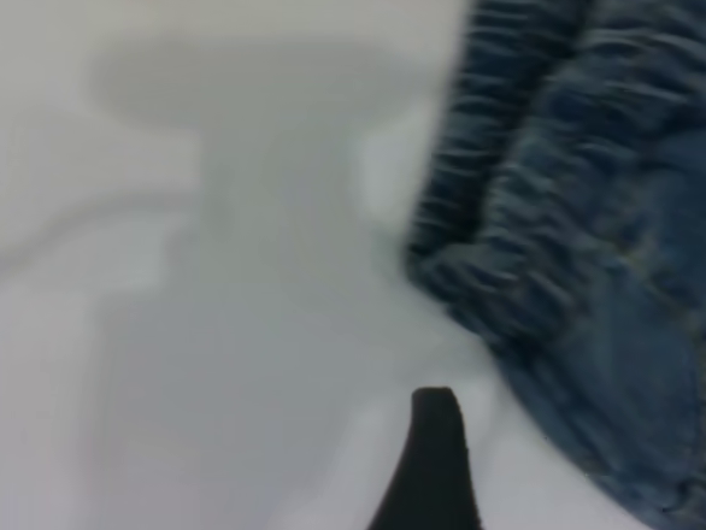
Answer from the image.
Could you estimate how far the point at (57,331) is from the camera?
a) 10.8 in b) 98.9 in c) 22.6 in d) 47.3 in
a
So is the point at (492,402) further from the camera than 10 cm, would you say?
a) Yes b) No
a
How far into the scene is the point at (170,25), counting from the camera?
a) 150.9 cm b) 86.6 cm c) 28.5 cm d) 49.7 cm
c
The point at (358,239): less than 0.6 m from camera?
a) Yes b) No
a
